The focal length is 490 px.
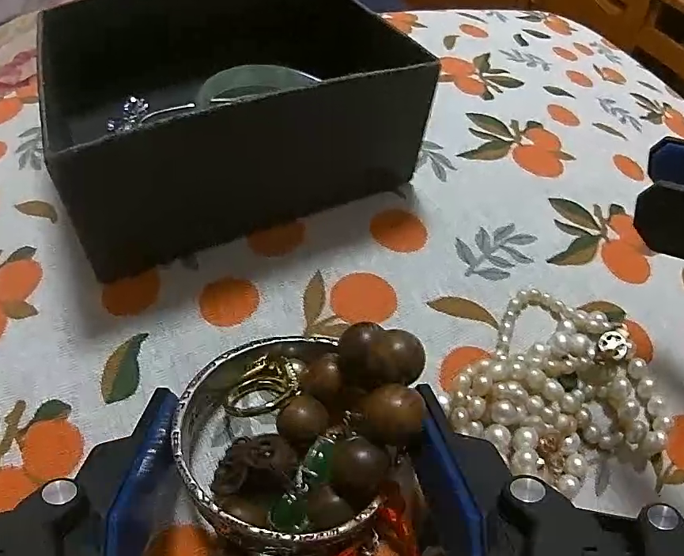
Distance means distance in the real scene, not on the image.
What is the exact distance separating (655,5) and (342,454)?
132.8 cm

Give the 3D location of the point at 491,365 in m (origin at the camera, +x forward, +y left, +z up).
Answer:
(0.134, -0.043, -0.025)

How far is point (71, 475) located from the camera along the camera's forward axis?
0.365 feet

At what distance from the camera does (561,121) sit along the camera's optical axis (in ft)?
0.81

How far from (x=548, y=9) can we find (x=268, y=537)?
1.50 metres

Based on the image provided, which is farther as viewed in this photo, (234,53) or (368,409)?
(234,53)

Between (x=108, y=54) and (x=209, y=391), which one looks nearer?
(x=209, y=391)

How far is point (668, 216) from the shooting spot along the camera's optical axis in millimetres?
101

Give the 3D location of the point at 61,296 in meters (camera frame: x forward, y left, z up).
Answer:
(0.145, 0.095, -0.006)

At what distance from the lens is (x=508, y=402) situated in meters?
0.13

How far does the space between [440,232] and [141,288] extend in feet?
0.36

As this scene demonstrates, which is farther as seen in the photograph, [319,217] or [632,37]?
[632,37]

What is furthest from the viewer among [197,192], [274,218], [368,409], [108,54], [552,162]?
[552,162]

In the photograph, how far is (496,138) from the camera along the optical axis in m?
0.23

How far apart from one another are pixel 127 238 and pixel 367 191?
0.09m

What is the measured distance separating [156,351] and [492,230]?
0.429 feet

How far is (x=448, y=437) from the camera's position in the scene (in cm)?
9.7

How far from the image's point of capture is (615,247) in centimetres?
18.9

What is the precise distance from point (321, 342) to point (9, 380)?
0.10 m

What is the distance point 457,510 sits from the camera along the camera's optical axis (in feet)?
0.26

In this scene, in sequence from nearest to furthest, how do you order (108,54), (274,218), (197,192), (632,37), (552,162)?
1. (197,192)
2. (274,218)
3. (108,54)
4. (552,162)
5. (632,37)

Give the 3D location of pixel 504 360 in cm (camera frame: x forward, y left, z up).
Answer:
(13.8, -4.8, -2.4)

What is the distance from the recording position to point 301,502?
3.99 inches
